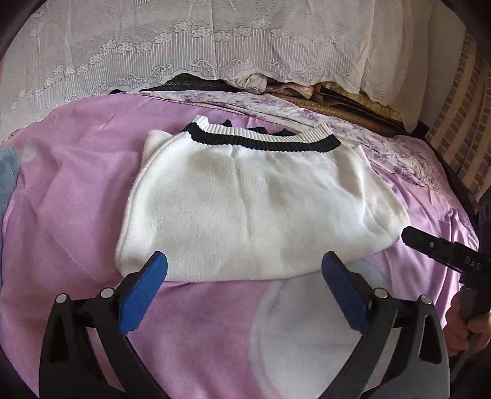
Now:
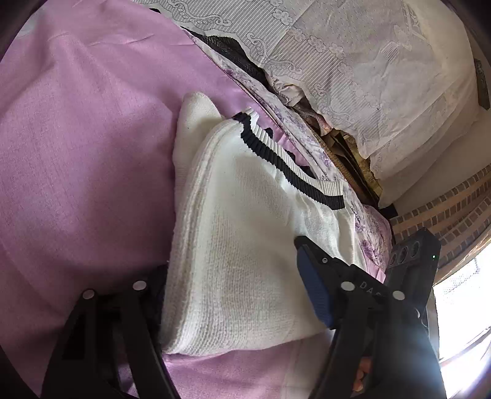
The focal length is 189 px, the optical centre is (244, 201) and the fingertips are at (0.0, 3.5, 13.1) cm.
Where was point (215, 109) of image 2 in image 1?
[166, 134]
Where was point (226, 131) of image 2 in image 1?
[168, 144]
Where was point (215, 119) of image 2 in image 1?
[165, 140]
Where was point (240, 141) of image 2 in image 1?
[192, 143]
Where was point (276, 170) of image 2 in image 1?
[233, 147]
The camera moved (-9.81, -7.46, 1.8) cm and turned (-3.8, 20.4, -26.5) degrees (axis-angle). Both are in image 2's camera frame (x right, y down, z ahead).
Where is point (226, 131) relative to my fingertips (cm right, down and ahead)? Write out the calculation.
In image 1: (168, 144)
Lens distortion: small
With the camera's turn undone = (168, 144) rotated by (3.8, -20.4, 26.5) degrees = (121, 63)
Parallax in x = 121 - 226 = -105 px
Pixels from centre = 121 - 244 = -123 px
Depth = (focal length · move right - pixels from centre · move ahead) / parallax = (189 · (-9.81) - (-123) · 1.8) / (-105) = (-1854.09 - (-221.4)) / (-105) = -1632.69 / (-105) = 15.5 cm
Right of the camera ≈ -1.6 cm
Down from the camera ≈ -6.0 cm
From the fingertips = (right, down, depth) - fingertips = (-1.6, -6.0, 15.5) - (0.0, 3.5, 13.1) = (-1.6, -9.5, 2.4) cm
Between the fingers? no
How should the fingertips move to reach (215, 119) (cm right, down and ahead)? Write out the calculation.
In image 1: (165, 140)
Lens distortion: significant, but it mostly cancels in the depth
With the camera's turn undone = (165, 140) rotated by (3.8, -20.4, 26.5) degrees = (119, 56)
Parallax in x = 119 - 215 = -96 px
Pixels from centre = 119 - 244 = -125 px
Depth = (focal length · move right - pixels from centre · move ahead) / parallax = (189 · (-9.81) - (-125) · 1.8) / (-96) = (-1854.09 - (-225)) / (-96) = -1629.09 / (-96) = 17.0 cm
Right of the camera ≈ -2.8 cm
Down from the camera ≈ -7.9 cm
From the fingertips = (right, down, depth) - fingertips = (-2.8, -7.9, 17.0) - (0.0, 3.5, 13.1) = (-2.8, -11.4, 3.9) cm
Between the fingers? no
